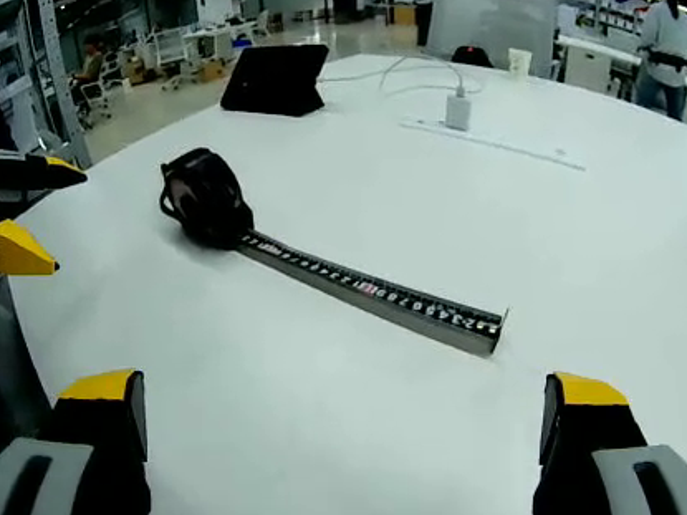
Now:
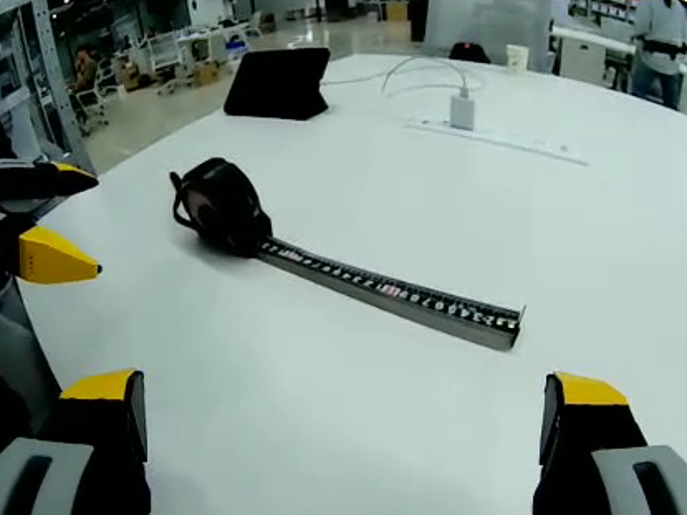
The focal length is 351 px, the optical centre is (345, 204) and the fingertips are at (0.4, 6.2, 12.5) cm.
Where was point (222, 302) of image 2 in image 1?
[202, 294]
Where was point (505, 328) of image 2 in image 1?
[485, 333]
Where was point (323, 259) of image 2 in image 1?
[302, 253]
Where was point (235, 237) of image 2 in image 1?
[216, 229]
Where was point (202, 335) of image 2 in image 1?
[177, 326]
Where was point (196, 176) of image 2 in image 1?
[179, 165]
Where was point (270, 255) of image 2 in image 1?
[250, 248]
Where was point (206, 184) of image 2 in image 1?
[188, 173]
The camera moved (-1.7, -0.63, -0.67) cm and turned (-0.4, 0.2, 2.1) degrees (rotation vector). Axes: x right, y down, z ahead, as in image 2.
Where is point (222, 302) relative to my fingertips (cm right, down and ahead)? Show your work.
Same point in image 1: (202, 294)
Lens distortion: too large to triangulate
Estimated depth ≈ 27.9 cm
Right of the camera ≈ -10.4 cm
Down from the camera ≈ 8.3 cm
From the fingertips = (right, down, depth) - fingertips = (-10.4, 8.3, 27.9) - (0.4, 6.2, 12.5) = (-10.8, 2.1, 15.4) cm
Would the fingertips close on that exact spot? no
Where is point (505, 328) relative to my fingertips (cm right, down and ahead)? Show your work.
Same point in image 1: (485, 333)
Lens distortion: too large to triangulate
Estimated depth ≈ 21.4 cm
Right of the camera ≈ 11.1 cm
Down from the camera ≈ 8.6 cm
From the fingertips = (right, down, depth) - fingertips = (11.1, 8.6, 21.4) - (0.4, 6.2, 12.5) = (10.7, 2.4, 8.9) cm
Would the fingertips close on that exact spot? no
